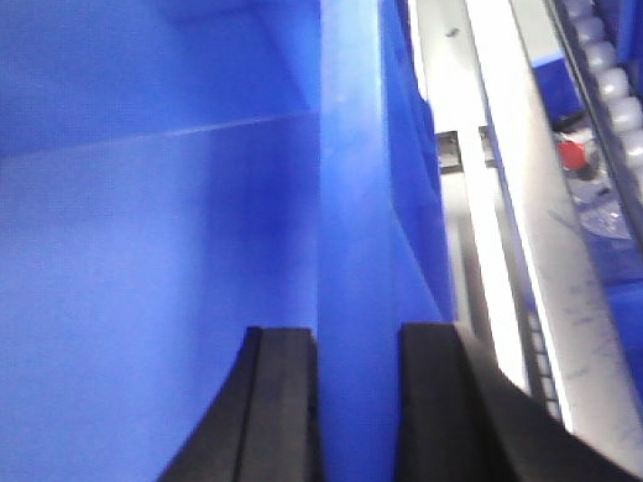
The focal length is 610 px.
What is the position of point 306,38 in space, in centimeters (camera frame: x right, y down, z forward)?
(-0.6, -8.5, 25.2)

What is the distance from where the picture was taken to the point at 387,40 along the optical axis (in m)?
0.185

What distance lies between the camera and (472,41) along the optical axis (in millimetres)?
488

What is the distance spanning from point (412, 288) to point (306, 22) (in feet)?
0.409

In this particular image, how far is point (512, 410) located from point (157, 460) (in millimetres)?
231

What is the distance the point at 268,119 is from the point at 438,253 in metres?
0.119

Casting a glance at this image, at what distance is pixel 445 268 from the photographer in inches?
11.14

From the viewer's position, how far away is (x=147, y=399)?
11.75 inches

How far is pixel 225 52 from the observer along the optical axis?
28.7cm

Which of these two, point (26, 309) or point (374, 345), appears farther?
point (26, 309)

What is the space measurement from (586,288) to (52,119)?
31.7cm

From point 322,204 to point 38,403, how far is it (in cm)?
25.4

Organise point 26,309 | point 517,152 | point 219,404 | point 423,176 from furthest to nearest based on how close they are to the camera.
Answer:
point 517,152 > point 26,309 > point 423,176 > point 219,404

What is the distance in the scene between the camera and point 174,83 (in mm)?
309

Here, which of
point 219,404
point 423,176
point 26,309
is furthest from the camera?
point 26,309

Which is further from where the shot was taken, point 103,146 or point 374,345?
point 103,146

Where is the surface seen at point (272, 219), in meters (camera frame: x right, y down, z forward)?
(-0.025, -0.011, 0.317)

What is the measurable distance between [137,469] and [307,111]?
0.597ft

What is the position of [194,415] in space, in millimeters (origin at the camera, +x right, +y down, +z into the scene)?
(-57, 79, 288)

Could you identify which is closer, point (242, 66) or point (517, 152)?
point (242, 66)

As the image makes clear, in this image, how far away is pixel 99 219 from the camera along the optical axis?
340 mm

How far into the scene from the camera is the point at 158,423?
29.1cm

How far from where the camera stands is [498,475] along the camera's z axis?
0.252ft
